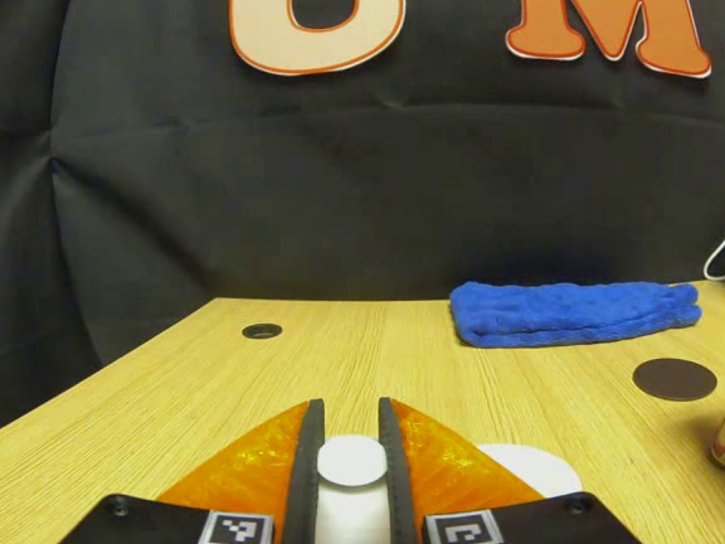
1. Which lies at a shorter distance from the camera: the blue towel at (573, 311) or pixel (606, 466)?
Pixel (606, 466)
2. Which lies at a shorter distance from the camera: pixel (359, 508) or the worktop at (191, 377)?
Pixel (359, 508)
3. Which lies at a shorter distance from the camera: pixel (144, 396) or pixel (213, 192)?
Pixel (144, 396)
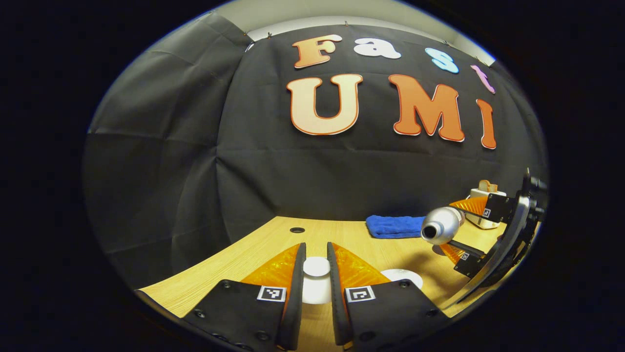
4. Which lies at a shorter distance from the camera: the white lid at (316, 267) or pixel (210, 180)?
The white lid at (316, 267)
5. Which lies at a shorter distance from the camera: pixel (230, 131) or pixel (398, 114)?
Pixel (398, 114)
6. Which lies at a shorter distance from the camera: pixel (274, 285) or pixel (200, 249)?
Pixel (274, 285)
